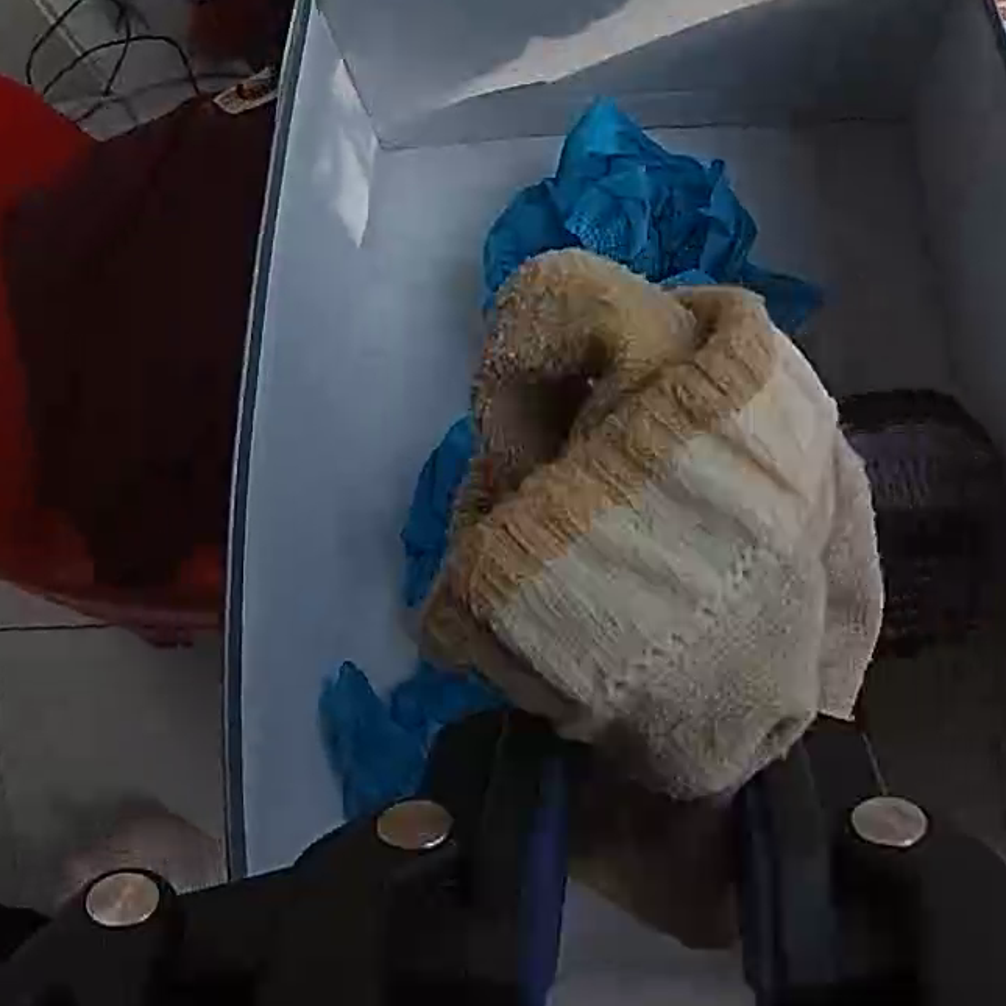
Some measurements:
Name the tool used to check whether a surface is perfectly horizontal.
A spirit level.
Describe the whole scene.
A black gripper holds a beige and cream knitted item, which looks like a sock, over a pale open box. Crumpled blue material lies in the box, along with a dark object on the right side. Outside the box on the left are something red, some dark fabric, a thin dark cable and a light tiled floor.
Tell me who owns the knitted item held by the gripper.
The photo can't show who owns it.
What depth does the camera see the beige knitted sock at [669, 538] at? [cm]
8.8 cm
